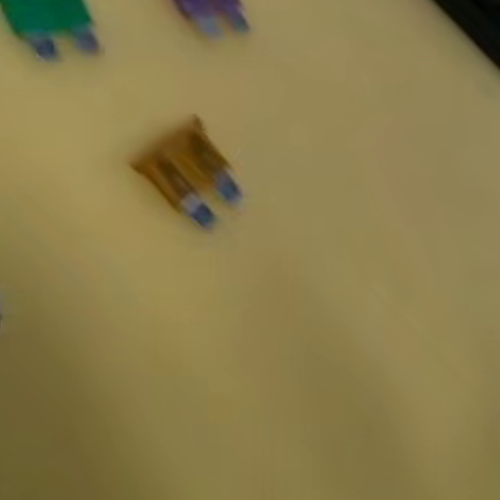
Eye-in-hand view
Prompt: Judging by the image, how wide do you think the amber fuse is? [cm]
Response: Around 1.8 centimeters.

